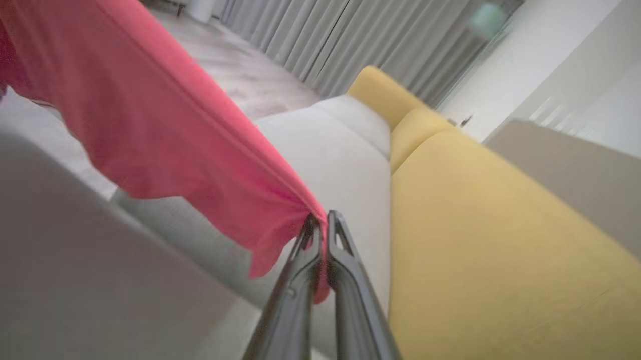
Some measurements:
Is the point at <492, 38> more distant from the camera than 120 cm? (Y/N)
Y
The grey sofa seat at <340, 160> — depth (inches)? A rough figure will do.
About 33 in
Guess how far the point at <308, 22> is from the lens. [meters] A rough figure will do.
About 3.00 m
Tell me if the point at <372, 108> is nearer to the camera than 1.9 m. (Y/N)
N
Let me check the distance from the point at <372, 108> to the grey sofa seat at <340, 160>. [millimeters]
About 1854 mm
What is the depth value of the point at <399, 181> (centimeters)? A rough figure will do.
About 113 cm
